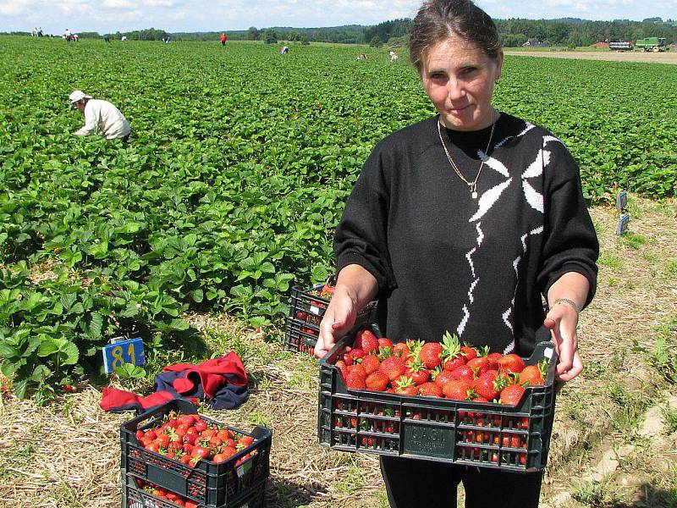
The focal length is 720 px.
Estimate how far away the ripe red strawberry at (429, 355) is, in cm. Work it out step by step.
Opposite edges: (430, 342), (430, 369)
Real size ≈ 8.2 cm
Size in pixels = 369 - 342 = 27 px
Distance = focal length · real size / size in pixels = 720 · 8.2 / 27 = 218.7 cm
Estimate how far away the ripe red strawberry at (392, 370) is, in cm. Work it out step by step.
Opposite edges: (379, 368), (406, 368)
Real size ≈ 8.0 cm
Size in pixels = 406 - 379 = 27 px
Distance = focal length · real size / size in pixels = 720 · 8.0 / 27 = 213.3 cm
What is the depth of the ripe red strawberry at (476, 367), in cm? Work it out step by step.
Opposite edges: (471, 370), (488, 360)
Real size ≈ 5.7 cm
Size in pixels = √((488 - 471)² + (370 - 360)²) = 20 px
Distance = focal length · real size / size in pixels = 720 · 5.7 / 20 = 205.2 cm
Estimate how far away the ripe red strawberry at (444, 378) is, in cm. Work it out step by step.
Opposite edges: (435, 384), (451, 372)
Real size ≈ 5.6 cm
Size in pixels = √((451 - 435)² + (384 - 372)²) = 20 px
Distance = focal length · real size / size in pixels = 720 · 5.6 / 20 = 201.6 cm
